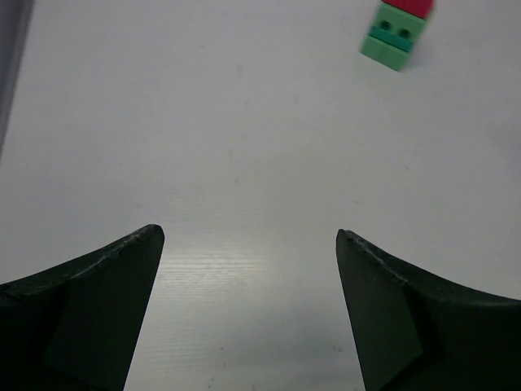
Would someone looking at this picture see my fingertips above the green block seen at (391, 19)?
no
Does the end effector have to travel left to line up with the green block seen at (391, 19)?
no
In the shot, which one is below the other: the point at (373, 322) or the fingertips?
the point at (373, 322)
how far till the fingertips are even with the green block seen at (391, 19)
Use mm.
322 mm
